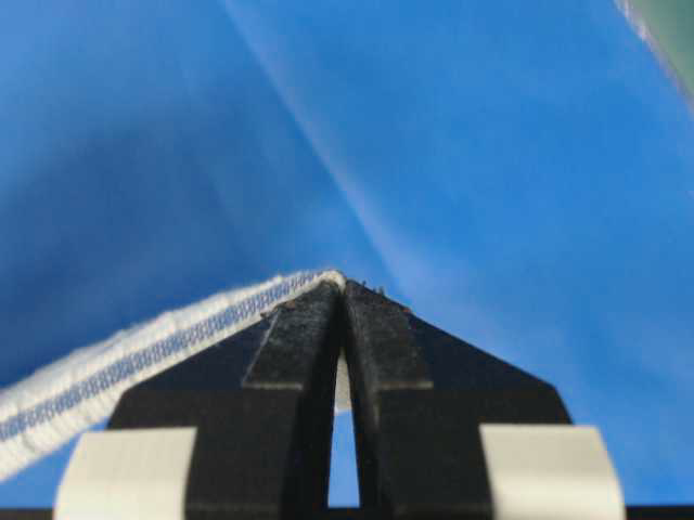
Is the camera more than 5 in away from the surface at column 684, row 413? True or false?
true
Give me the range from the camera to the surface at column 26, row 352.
11.2 in
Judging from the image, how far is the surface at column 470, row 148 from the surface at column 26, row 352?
8.2 in
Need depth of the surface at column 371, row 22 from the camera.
12.7 in
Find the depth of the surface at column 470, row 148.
12.5 in
